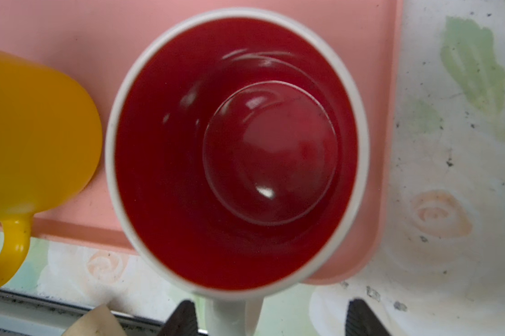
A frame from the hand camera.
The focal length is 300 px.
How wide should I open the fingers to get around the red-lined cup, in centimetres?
8.5 cm.
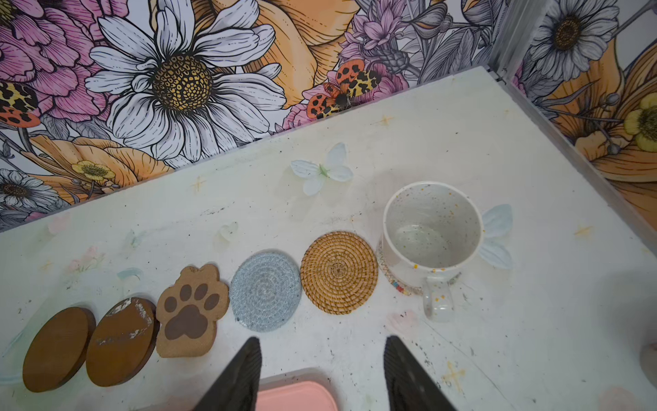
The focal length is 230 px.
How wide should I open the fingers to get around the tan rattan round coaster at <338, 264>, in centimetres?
10.4 cm.
